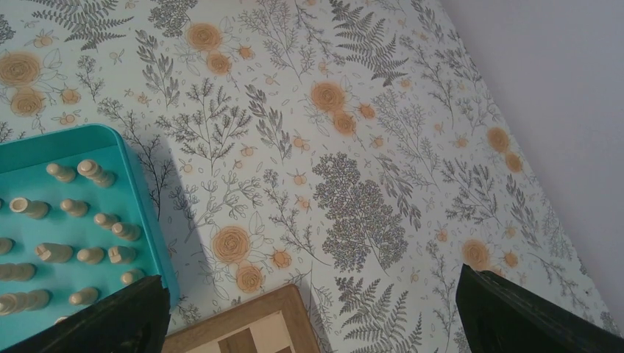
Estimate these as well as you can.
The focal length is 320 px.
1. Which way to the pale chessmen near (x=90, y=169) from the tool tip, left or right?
left
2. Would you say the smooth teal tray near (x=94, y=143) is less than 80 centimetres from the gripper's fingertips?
yes
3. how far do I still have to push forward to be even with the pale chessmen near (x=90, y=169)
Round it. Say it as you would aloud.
eighteen centimetres
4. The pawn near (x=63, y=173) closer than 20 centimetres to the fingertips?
no
